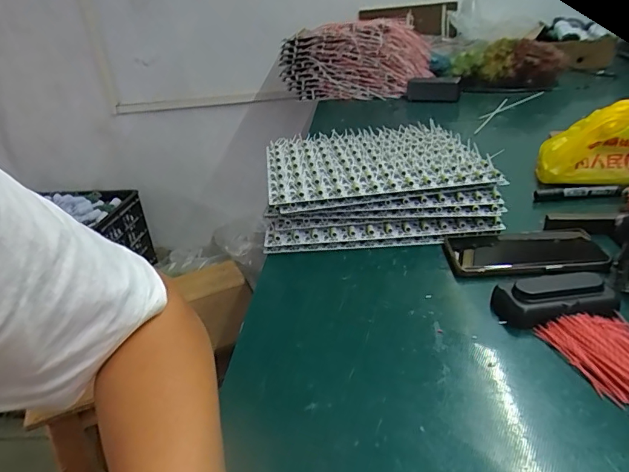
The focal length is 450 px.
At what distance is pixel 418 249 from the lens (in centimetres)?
54.0

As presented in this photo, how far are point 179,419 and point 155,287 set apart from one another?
92mm

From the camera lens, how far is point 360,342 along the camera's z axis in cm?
40.3

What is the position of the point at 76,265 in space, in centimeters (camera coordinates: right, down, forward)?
(-13.4, 1.7, 26.4)

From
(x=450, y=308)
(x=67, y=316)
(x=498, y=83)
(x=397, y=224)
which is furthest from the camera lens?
(x=498, y=83)

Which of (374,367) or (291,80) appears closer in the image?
(374,367)

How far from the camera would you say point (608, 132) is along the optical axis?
585 mm

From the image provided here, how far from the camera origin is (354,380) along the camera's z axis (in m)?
0.364

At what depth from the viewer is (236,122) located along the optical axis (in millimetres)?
1548

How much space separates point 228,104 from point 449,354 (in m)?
1.310

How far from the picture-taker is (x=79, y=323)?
0.269 meters

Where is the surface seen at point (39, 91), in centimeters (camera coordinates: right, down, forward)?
(-92.3, -48.7, 158.1)

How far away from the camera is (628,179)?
594 mm

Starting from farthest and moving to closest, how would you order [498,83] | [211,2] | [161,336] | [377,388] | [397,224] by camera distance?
[211,2]
[498,83]
[397,224]
[377,388]
[161,336]

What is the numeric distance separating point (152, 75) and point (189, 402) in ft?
4.890

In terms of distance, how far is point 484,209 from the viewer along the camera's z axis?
0.540 metres

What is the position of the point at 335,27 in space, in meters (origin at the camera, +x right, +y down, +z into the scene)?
(0.056, -0.546, 1.189)

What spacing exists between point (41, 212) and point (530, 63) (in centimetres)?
112.4

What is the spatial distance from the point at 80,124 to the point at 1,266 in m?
1.615

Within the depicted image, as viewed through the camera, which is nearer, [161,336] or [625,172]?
[161,336]

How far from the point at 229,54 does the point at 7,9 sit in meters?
0.707

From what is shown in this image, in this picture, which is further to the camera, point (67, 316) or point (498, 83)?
point (498, 83)

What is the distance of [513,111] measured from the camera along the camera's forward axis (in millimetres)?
1041
